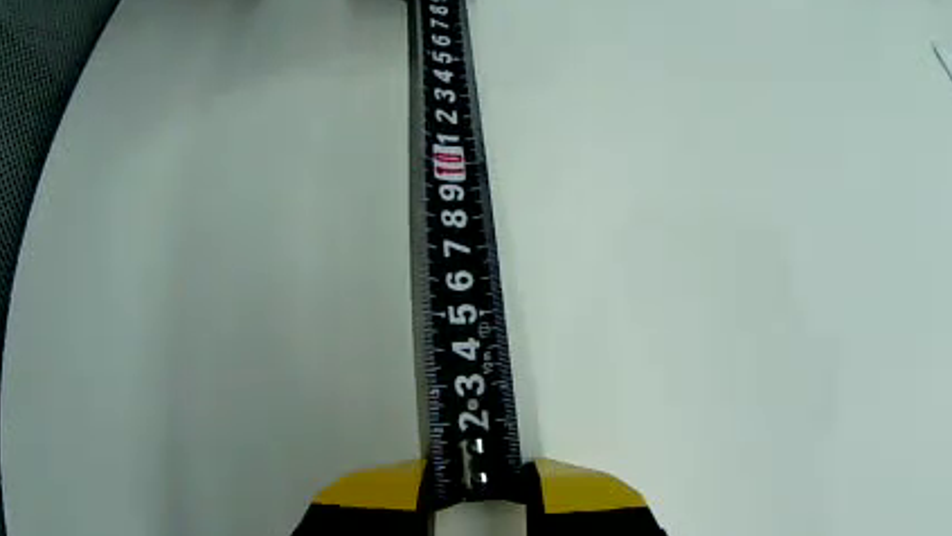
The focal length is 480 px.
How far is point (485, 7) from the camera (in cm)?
19.7
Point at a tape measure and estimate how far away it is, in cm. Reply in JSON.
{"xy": [464, 370], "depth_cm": 12.3}
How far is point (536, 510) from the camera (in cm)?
8.4
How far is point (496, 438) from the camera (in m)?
0.115
